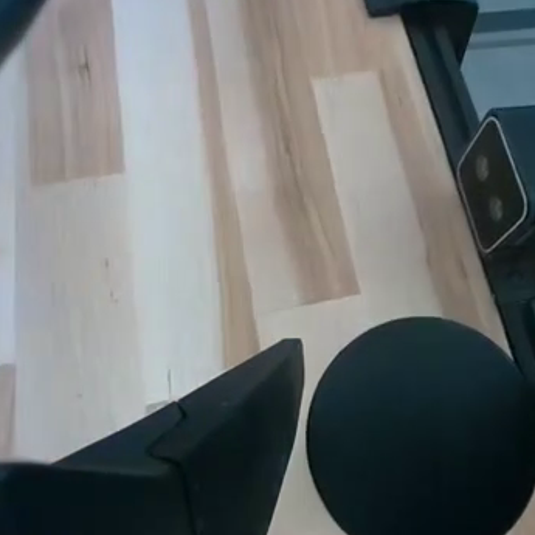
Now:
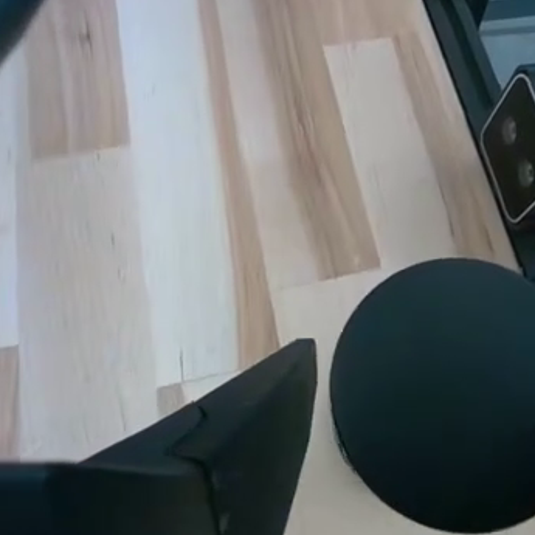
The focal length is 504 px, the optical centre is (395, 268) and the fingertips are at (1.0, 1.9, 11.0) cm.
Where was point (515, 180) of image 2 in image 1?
[487, 214]
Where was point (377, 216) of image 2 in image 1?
[357, 244]
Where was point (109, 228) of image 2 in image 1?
[103, 252]
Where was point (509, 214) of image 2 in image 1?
[482, 245]
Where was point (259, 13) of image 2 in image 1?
[251, 50]
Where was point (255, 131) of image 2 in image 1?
[244, 161]
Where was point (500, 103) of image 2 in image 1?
[473, 142]
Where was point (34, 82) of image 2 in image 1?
[34, 115]
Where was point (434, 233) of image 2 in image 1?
[411, 261]
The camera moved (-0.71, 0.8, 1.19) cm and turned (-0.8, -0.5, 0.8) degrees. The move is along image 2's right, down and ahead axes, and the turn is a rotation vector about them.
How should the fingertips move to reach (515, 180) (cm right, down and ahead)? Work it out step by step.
Same point in image 1: (487, 214)
Lens distortion: small
Corrected for the turn = (487, 214) rotated by (0.8, 0.5, -0.8) degrees = (491, 205)
Disparity in y = 205 - 180 = 25 px
Pixels from centre = 205 - 268 = -63 px
Depth = (focal length * move down - pixels from centre * move ahead) / disparity = (504 * 0.8 - (-63) * 1.19) / 25 = (403.2 - (-74.97)) / 25 = 478.17 / 25 = 19.1 cm
Right of the camera = (x - centre x) * depth / focal length = (515 - 395) * 19.1 / 504 = 4.5 cm
Down from the camera = (y - centre y) * depth / focal length = (180 - 268) * 19.1 / 504 = -3.3 cm
Offset = (right, down, depth) - fingertips = (4.5, -3.3, 19.1) - (1.0, 1.9, 11.0) = (3.5, -5.2, 8.1) cm
Between the fingers? no
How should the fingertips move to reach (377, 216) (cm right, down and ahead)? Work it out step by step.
Same point in image 1: (357, 244)
Lens distortion: small
Corrected for the turn = (357, 244) rotated by (0.8, 0.5, -0.8) degrees = (361, 237)
Disparity in y = 237 - 216 = 21 px
Pixels from centre = 237 - 268 = -31 px
Depth = (focal length * move down - pixels from centre * move ahead) / disparity = (504 * 0.8 - (-31) * 1.19) / 21 = (403.2 - (-36.89)) / 21 = 440.09 / 21 = 21.0 cm
Right of the camera = (x - centre x) * depth / focal length = (377 - 395) * 21.0 / 504 = -0.8 cm
Down from the camera = (y - centre y) * depth / focal length = (216 - 268) * 21.0 / 504 = -2.2 cm
Offset = (right, down, depth) - fingertips = (-0.8, -2.2, 21.0) - (1.0, 1.9, 11.0) = (-1.8, -4.1, 10.0) cm
Between the fingers? no
